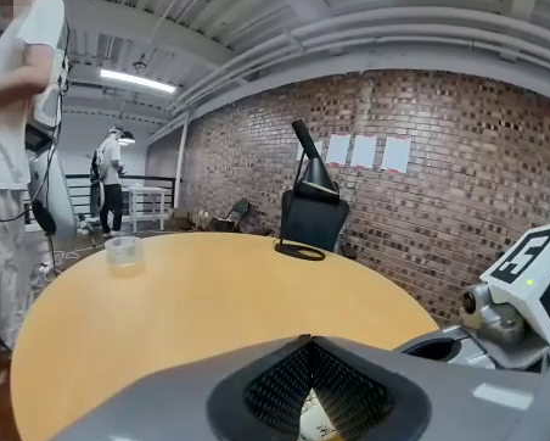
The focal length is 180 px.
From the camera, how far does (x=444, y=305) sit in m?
1.00

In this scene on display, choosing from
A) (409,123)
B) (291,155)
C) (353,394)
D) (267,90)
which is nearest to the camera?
(353,394)

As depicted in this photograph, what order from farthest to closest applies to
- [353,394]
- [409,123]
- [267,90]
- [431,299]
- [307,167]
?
[267,90], [409,123], [431,299], [307,167], [353,394]

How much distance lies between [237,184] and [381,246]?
223.6 cm

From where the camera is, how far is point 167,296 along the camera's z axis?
0.36 m

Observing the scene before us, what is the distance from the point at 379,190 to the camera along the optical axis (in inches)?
57.23

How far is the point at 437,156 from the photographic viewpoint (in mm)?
1114

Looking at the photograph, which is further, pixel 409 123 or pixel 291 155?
pixel 291 155

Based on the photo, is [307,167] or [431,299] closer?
[307,167]

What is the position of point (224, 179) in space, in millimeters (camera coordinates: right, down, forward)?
(-857, -694, 3149)

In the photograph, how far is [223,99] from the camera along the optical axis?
3339mm

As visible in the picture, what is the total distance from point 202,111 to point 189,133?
70.5cm

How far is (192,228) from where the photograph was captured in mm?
3900

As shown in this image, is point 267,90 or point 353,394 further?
point 267,90

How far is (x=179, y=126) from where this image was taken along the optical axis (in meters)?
4.62

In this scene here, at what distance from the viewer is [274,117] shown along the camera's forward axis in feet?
7.81

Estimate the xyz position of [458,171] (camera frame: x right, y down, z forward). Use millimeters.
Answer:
(1385, -451, 1003)

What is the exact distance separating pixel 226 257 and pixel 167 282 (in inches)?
9.16

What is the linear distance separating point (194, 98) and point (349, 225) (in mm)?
3951

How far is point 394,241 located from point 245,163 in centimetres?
228.0

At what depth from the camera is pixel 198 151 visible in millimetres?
3880

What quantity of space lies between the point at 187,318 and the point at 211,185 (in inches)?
135.36

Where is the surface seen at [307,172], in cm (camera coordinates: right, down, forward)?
(11.9, -18.6, 69.5)
